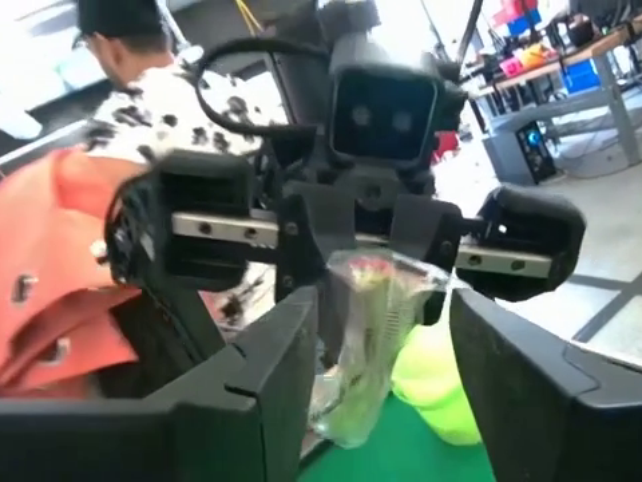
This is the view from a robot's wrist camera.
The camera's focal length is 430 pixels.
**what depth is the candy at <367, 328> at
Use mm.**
125 millimetres.

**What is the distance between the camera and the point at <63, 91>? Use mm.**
4304 millimetres.

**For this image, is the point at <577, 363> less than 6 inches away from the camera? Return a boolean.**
True

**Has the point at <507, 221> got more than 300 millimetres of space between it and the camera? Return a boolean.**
False

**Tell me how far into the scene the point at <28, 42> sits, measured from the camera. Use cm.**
394.2 centimetres.

